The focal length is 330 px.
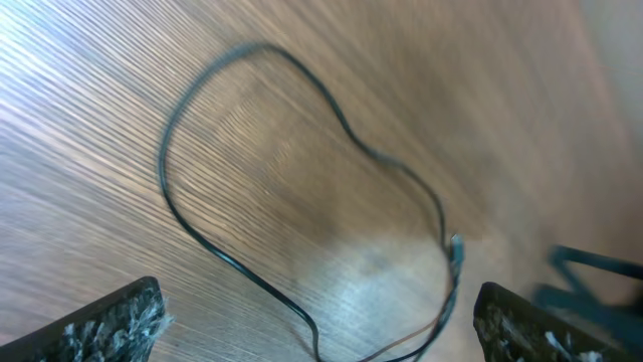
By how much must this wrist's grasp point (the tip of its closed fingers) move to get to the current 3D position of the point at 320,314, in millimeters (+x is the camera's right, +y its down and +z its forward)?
(0, 65, 148)

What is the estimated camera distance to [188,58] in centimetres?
17.9

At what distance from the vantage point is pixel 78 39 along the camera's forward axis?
156mm

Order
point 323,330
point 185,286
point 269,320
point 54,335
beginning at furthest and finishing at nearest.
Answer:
point 323,330
point 269,320
point 185,286
point 54,335

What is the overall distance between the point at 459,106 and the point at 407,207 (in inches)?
3.91

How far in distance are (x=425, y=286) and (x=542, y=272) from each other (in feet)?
0.611

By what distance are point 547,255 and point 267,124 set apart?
0.365m

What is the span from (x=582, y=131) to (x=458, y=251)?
0.748 feet

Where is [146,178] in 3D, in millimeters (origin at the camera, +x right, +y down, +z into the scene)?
(-96, -2, 177)

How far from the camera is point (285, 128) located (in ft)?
0.690

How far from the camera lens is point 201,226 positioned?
7.67 inches

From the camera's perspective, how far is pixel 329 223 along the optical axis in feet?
0.770

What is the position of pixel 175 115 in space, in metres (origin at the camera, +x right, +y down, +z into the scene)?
(-0.081, -0.037, 0.180)

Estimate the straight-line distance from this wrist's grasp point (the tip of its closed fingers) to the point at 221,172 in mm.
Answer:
123

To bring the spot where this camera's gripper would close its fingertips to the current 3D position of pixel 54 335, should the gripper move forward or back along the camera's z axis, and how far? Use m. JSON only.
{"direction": "back", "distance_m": 0.035}

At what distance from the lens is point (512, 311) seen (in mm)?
78

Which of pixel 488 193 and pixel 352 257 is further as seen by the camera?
pixel 488 193

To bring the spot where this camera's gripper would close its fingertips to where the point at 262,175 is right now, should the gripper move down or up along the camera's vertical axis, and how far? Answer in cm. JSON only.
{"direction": "up", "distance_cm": 3.8}

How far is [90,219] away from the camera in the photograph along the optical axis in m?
0.168

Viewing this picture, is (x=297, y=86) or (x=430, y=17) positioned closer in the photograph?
(x=297, y=86)

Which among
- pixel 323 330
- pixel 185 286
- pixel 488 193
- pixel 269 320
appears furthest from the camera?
pixel 488 193

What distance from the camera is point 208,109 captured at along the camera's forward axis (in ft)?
0.615

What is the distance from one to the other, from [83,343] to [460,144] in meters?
0.286

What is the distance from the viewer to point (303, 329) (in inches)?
9.36

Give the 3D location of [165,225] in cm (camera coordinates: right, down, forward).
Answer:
(-8.9, 2.5, 18.5)

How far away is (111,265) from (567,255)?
0.343m

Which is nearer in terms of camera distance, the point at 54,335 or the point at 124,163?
the point at 54,335
